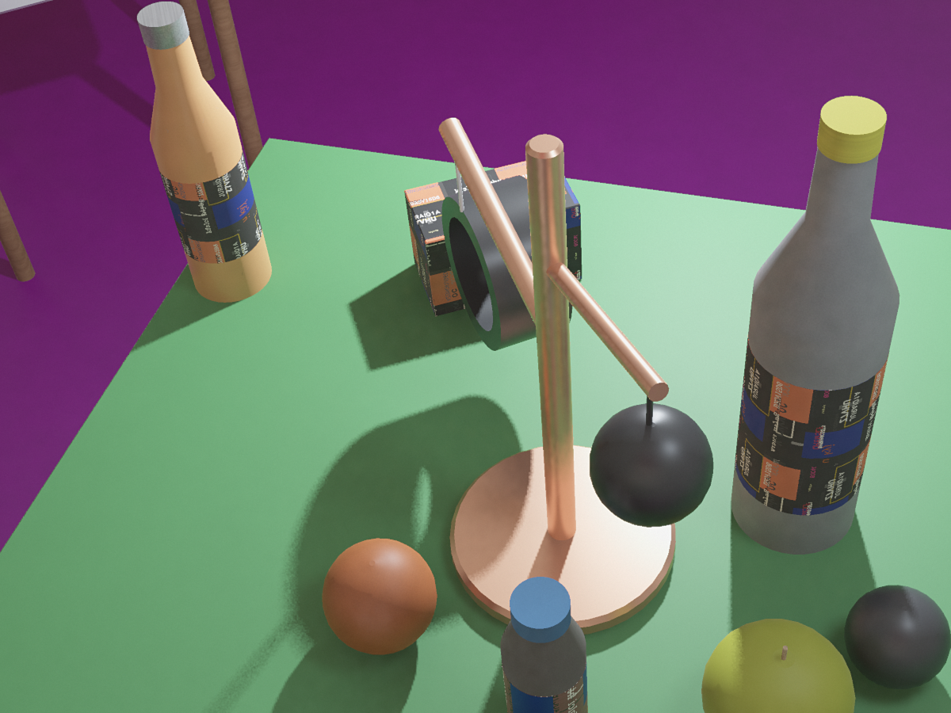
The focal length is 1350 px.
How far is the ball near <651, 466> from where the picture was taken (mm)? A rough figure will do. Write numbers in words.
five hundred ninety millimetres
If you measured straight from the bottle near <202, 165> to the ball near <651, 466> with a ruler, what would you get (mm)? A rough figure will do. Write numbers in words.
four hundred sixty-two millimetres
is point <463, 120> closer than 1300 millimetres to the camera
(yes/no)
no
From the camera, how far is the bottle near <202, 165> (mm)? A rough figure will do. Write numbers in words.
nine hundred twenty-four millimetres
